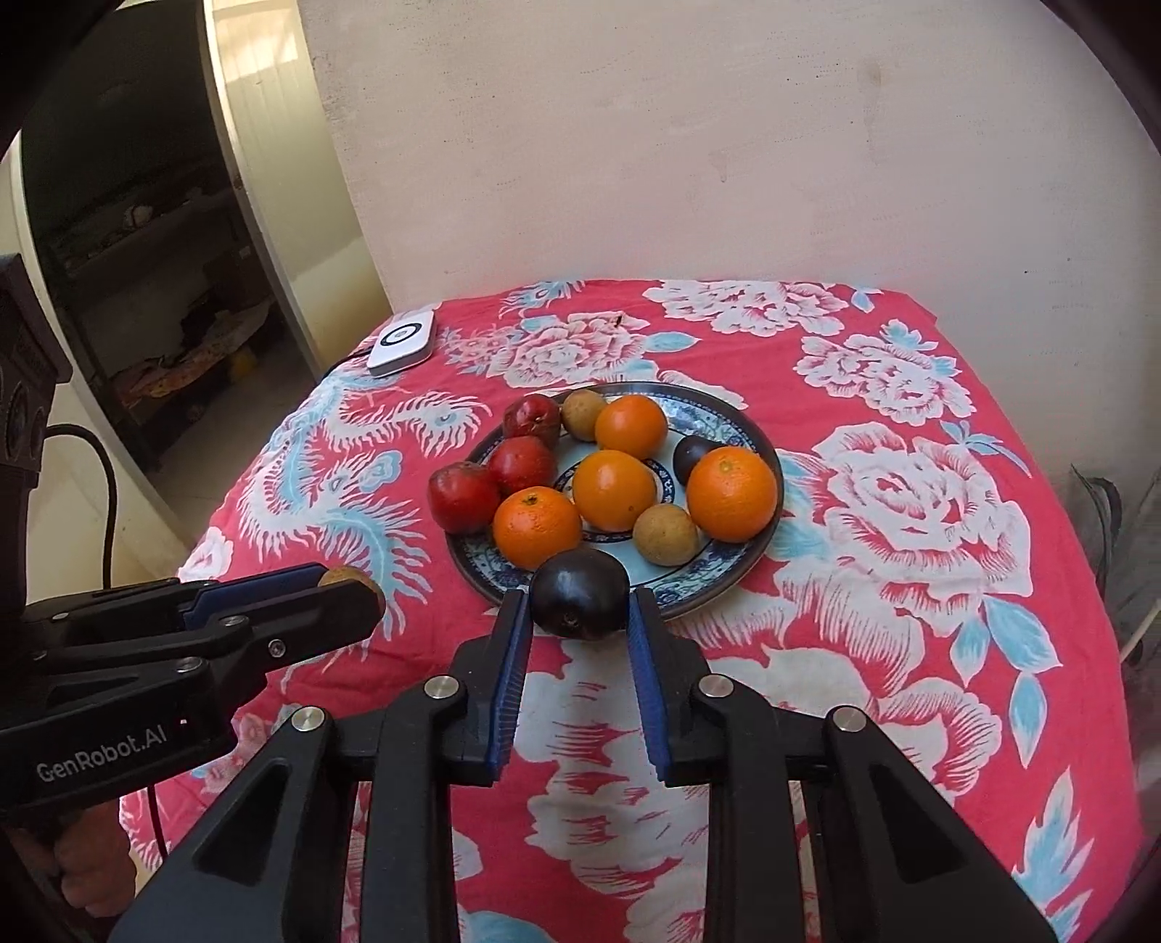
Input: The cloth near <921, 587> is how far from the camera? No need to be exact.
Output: Its depth is about 5 inches.
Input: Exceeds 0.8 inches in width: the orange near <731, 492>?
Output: Yes
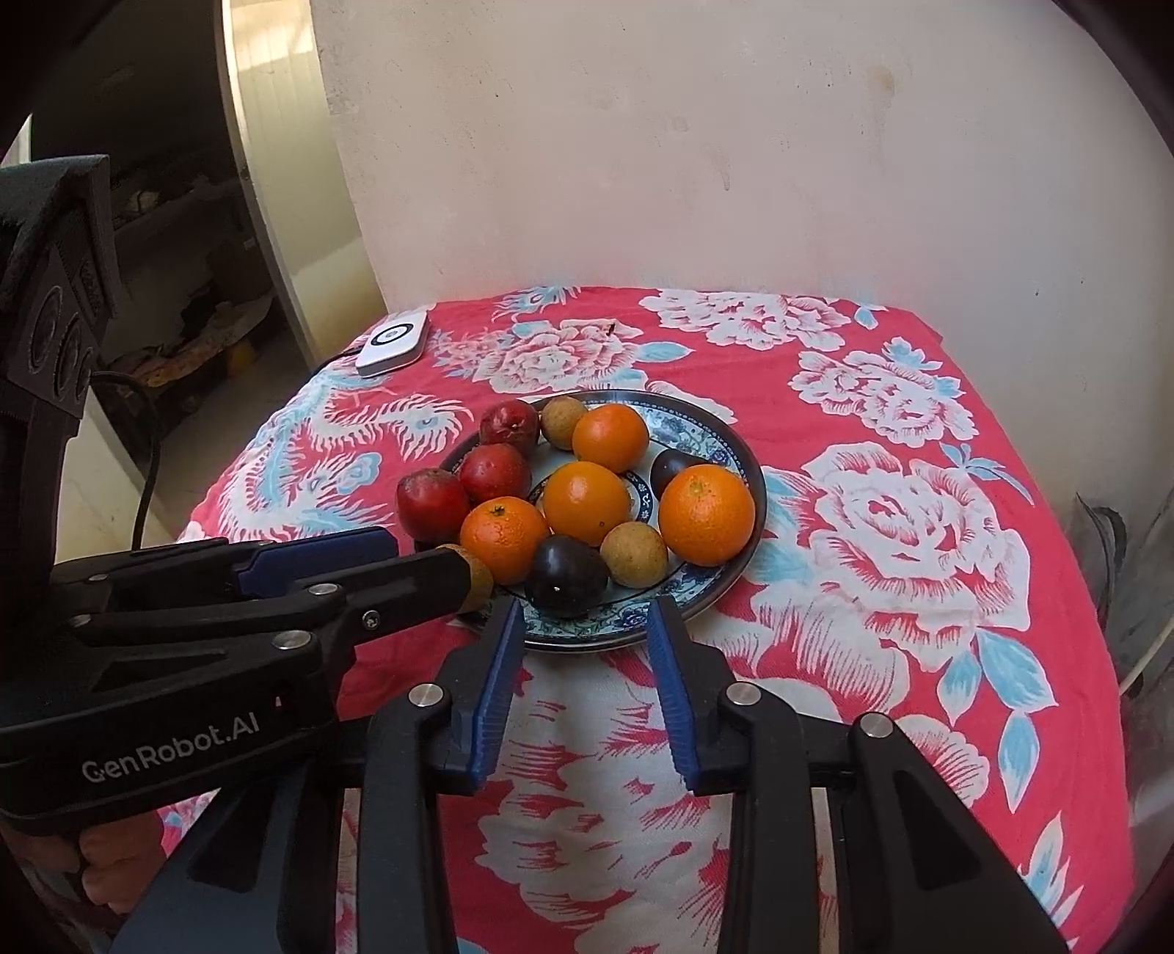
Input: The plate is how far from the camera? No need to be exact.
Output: Its depth is about 9 inches.
